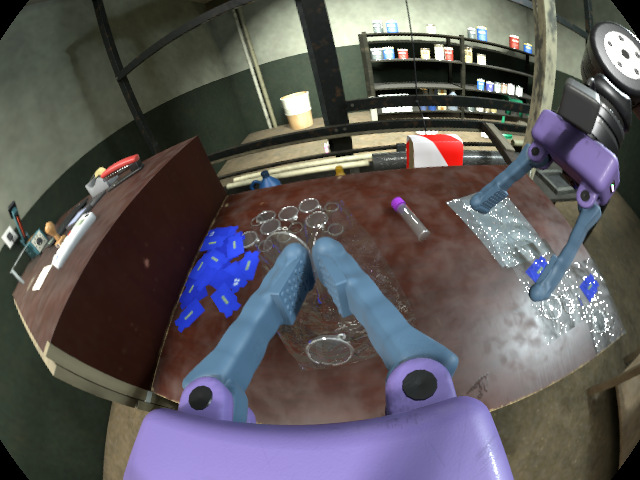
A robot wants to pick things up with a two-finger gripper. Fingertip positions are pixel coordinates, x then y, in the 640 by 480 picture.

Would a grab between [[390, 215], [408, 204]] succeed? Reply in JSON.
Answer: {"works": true}

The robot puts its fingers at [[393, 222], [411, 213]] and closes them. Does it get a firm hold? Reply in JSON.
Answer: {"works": false, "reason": "misses"}

